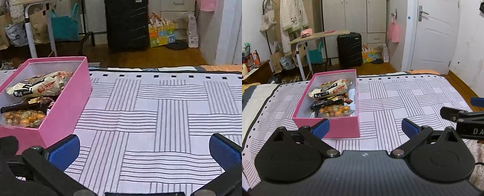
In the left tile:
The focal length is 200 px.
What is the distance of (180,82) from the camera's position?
1.927ft

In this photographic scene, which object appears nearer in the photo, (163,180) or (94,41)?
(163,180)

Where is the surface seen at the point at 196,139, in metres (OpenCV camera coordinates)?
(0.158, 0.090, 0.408)

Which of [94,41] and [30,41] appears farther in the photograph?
[94,41]

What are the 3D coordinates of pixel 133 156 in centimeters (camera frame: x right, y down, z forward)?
(2.2, 11.5, 39.6)

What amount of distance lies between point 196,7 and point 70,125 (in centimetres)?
166.9

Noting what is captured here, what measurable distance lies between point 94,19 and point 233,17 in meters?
1.186

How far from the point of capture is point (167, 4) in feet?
5.631

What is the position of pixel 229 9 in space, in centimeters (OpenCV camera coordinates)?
(70.1, -58.3, 112.3)

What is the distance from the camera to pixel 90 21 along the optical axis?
177.4 cm

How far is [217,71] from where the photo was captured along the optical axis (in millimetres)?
623

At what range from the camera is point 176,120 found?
18.18 inches

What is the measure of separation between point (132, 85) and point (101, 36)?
1.410 m

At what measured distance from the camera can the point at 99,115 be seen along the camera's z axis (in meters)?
0.508

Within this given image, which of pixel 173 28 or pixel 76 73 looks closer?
pixel 76 73

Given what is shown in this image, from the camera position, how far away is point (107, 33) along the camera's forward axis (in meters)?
1.696

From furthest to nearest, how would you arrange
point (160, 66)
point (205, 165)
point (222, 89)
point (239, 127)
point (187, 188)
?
point (160, 66) → point (222, 89) → point (239, 127) → point (205, 165) → point (187, 188)

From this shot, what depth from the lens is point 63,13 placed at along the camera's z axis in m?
1.801

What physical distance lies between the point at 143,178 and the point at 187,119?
18.7 cm

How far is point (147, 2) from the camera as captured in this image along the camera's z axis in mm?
1518

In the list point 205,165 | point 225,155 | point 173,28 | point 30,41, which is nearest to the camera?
point 225,155

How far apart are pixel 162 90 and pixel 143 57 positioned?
3.874 feet

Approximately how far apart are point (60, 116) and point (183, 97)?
1.039 ft
